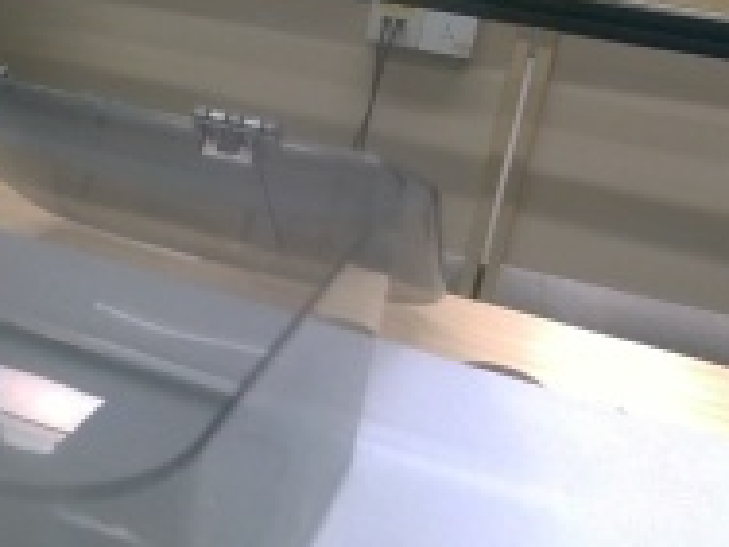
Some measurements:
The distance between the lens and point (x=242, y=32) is 144 centimetres.
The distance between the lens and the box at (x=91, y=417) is 28 centimetres.
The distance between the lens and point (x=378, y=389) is 32 centimetres.
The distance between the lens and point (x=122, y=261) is 31 centimetres.
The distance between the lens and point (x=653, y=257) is 146 centimetres.
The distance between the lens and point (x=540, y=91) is 139 centimetres.
